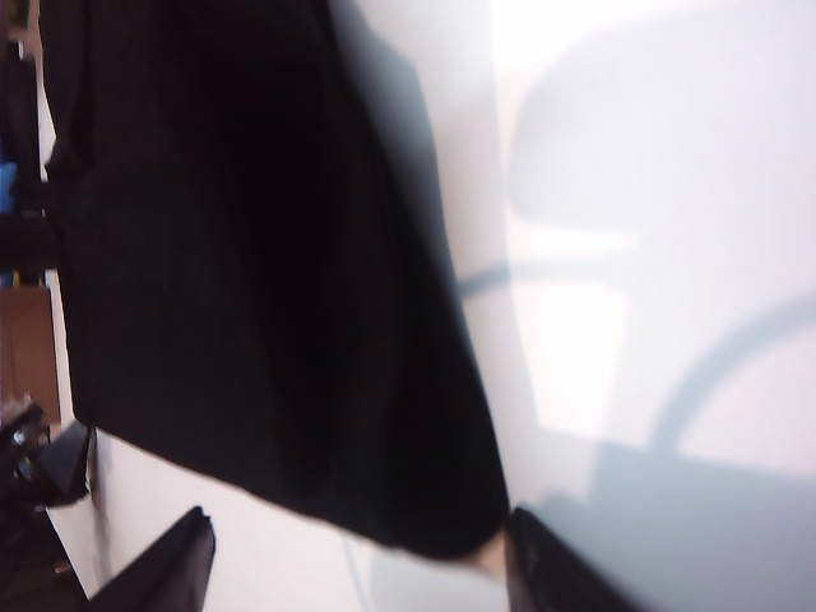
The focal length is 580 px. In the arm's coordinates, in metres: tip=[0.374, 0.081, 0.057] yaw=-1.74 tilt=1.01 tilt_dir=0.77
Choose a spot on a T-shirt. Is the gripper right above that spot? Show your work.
T-shirt: pixel (432, 502)
Spot straight below the gripper: (489, 494)
Gap right in the picture ≈ -0.013 m
Gap up in the picture ≈ -0.004 m
Picture right, in the arm's axes = (cos(yaw), sin(yaw)) = (cos(-1.74), sin(-1.74)) = (-0.168, -0.986)
Picture up, in the arm's axes = (-sin(yaw), cos(yaw)) = (0.986, -0.168)
Move = gap right × picture right + gap up × picture up = -0.013 × (-0.168, -0.986) + (-0.004) × (0.986, -0.168) = (-0.002, 0.013) m
Target = tip + move = (0.374, 0.081) + (-0.002, 0.013) = (0.372, 0.094) m
Distance to move = √((-0.002)² + 0.013²) = 0.013 m
Lined up (within 0.02 m)? 0.013 < 0.02, so yes
